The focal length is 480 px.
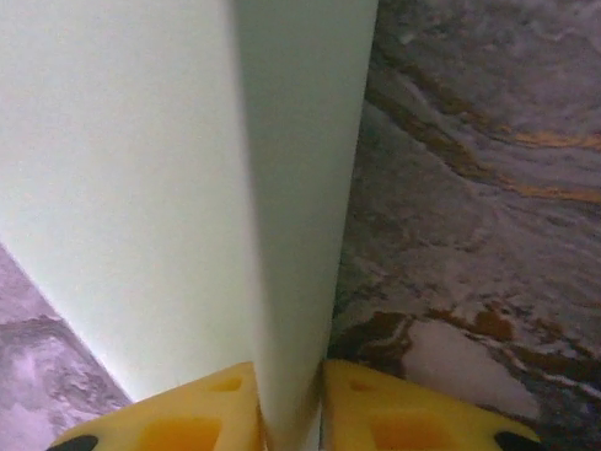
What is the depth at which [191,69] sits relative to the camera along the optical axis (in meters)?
0.10

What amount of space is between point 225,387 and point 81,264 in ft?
0.32

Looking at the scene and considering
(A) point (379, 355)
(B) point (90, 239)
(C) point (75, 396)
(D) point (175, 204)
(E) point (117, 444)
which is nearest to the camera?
(E) point (117, 444)

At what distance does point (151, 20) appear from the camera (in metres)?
0.10

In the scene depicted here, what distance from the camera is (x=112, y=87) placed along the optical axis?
11.4 centimetres

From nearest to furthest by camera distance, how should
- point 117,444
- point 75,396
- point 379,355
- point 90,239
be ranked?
point 117,444 → point 379,355 → point 90,239 → point 75,396

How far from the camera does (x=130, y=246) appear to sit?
0.430ft

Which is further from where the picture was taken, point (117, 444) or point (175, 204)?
point (175, 204)

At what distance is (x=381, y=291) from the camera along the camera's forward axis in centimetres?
8.5

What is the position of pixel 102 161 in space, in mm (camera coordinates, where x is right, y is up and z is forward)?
(-53, 17, 127)

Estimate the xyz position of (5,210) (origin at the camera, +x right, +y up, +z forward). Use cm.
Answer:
(-11.6, 0.6, 18.5)

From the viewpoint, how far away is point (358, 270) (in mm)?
87

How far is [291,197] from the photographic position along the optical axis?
0.08m

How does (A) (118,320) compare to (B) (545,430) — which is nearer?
(B) (545,430)

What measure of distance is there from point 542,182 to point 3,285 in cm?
23.7

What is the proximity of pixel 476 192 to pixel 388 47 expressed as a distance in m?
0.03

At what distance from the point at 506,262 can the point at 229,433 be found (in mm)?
45

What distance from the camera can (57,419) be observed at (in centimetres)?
22.6

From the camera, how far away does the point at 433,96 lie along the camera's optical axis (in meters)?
0.07

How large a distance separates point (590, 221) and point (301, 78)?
4.3 cm

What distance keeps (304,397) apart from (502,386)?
0.03 meters

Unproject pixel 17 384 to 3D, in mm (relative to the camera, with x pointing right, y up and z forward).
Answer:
(-151, -85, 254)
